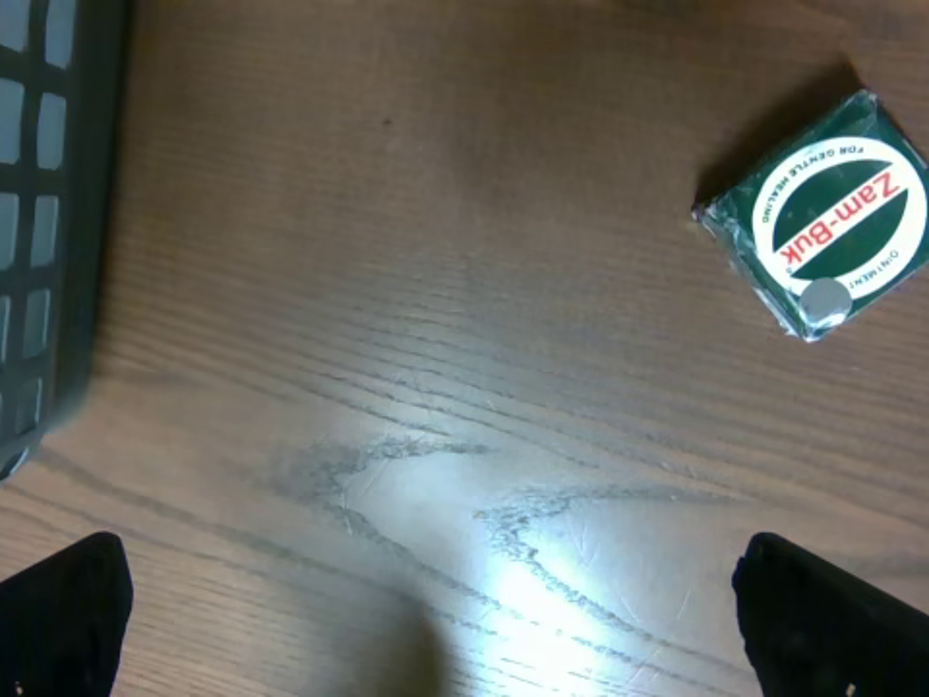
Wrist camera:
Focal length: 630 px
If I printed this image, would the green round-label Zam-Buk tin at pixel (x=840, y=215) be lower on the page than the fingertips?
no
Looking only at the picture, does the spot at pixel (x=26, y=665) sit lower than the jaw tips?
yes
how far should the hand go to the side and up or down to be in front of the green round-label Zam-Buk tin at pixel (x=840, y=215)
14.3 cm to the right and 1.9 cm up
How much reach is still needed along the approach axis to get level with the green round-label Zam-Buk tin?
about 14.3 cm
